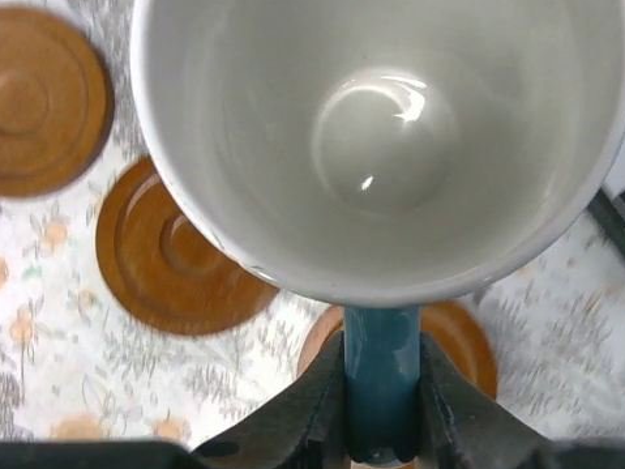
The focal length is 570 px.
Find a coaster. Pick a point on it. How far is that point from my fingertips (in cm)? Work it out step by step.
Where the fingertips would meet: at (383, 343), depth ≈ 14.9 cm
Coaster: at (13, 84), depth ≈ 31.9 cm
Ahead = object depth − fingertip depth = 31.9 − 14.9 = 17.0 cm
Right of the fingertips ≈ -21.2 cm
Down from the fingertips ≈ -12.7 cm
Total distance = √(ahead² + right² + down²) = √(17.0² + (-21.2)² + (-12.7)²) = 30.0 cm
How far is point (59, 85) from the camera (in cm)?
31.7
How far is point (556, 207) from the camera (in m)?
0.093
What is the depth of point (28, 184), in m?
0.315
